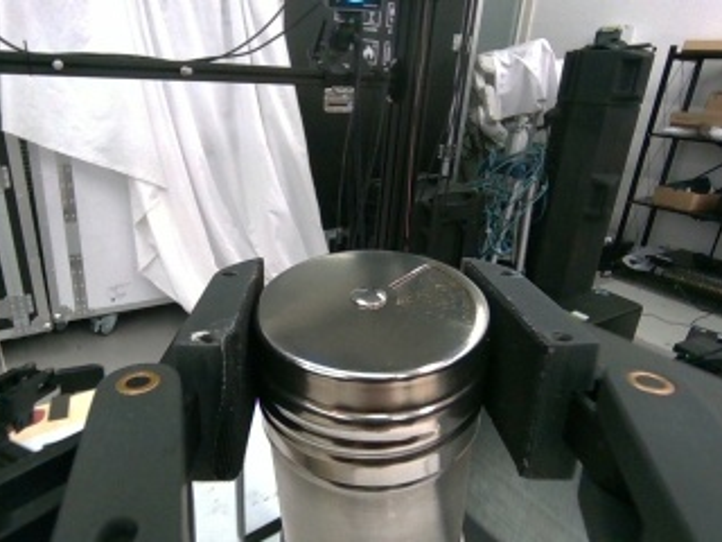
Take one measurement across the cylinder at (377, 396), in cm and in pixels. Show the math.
True size ≈ 3.5 cm
Edges: (262, 396), (479, 396)
Apparent size = 479 − 262 = 217 px
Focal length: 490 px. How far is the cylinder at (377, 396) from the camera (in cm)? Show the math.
Distance = focal length × true size / apparent size = 490 × 3.5 / 217 = 7.9 cm
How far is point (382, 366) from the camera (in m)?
0.071
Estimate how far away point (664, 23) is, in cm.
260.3
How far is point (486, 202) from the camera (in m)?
2.199
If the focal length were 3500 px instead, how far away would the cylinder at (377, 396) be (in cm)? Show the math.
Distance = focal length × true size / apparent size = 3500 × 3.5 / 217 = 56.5 cm
